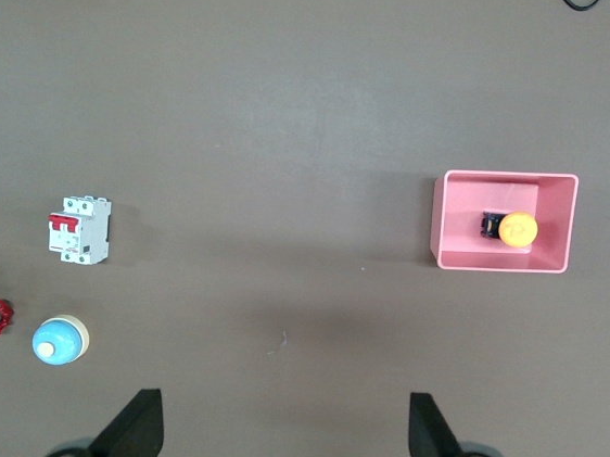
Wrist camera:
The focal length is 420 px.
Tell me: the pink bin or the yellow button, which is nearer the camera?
The yellow button.
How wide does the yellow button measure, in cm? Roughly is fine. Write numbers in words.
Four centimetres.
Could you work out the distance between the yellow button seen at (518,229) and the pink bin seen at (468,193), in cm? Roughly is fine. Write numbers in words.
Nine centimetres.
